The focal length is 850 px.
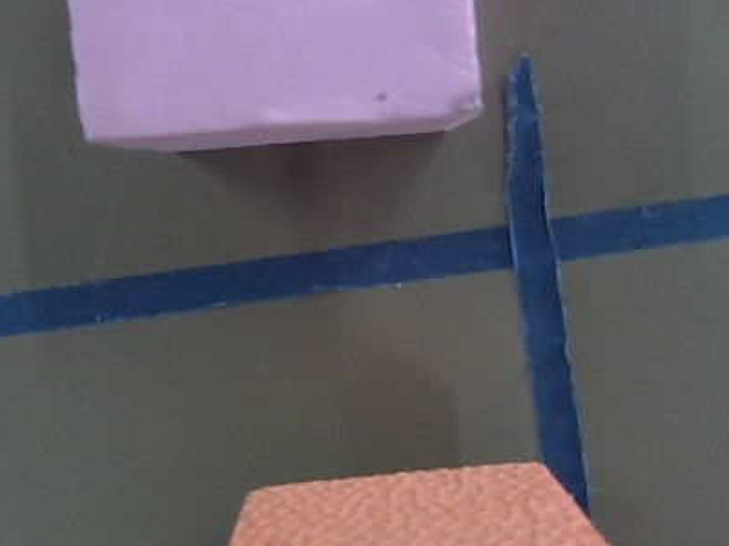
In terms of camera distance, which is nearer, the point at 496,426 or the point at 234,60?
the point at 234,60

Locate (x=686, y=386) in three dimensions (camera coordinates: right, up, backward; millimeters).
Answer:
(73, -26, -194)

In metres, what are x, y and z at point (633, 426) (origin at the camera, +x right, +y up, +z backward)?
(0.061, -0.035, -0.195)

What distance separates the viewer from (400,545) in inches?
5.26

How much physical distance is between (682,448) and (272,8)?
0.448 feet

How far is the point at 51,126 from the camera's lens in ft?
0.615

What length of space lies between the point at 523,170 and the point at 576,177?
12mm

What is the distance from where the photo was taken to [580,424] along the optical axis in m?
0.195

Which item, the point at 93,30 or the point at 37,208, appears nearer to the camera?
the point at 93,30

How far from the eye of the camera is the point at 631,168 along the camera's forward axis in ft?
0.619

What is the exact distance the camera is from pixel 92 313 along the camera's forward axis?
19.2cm

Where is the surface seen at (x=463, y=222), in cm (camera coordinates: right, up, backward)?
(2.2, 1.1, -19.0)

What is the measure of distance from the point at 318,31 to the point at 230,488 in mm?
113

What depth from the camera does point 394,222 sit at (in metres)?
0.190

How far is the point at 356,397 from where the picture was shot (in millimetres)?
194

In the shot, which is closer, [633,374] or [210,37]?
[210,37]

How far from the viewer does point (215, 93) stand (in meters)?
0.128

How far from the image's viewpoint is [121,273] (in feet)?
0.627

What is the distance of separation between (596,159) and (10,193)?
13.2 centimetres

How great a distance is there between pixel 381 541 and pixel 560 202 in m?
0.089

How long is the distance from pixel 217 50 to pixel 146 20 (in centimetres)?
1.2
